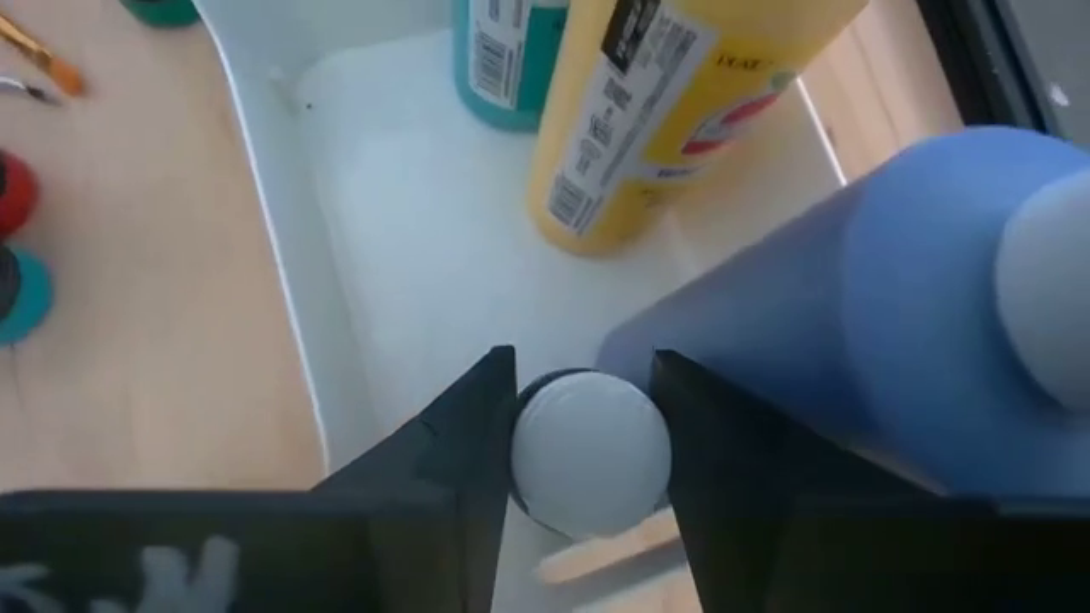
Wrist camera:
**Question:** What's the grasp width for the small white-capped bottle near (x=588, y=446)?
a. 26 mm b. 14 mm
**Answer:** a

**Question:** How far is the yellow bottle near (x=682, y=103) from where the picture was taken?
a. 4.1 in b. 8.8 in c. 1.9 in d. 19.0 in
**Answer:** a

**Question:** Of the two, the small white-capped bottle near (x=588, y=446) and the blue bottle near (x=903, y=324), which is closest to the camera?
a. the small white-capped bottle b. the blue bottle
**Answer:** b

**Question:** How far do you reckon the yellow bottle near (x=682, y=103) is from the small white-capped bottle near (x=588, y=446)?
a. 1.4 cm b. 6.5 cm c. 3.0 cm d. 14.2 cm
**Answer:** b

